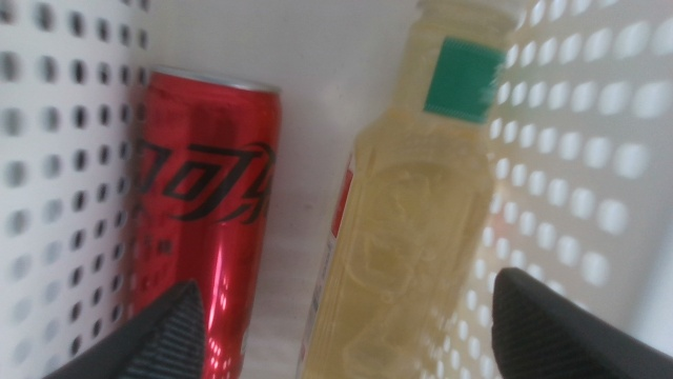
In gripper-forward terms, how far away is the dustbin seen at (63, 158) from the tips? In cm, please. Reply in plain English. Measured along the approach axis, the fingertips are short of the dustbin seen at (63, 158) by 7 centimetres.
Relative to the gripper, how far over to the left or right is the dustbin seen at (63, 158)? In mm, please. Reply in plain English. In the left-right direction, the dustbin seen at (63, 158) is displaced from the claw by 103 millimetres left.
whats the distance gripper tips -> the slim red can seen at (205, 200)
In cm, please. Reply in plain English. Straight-line range from the fingertips to the slim red can seen at (205, 200): 10 centimetres.
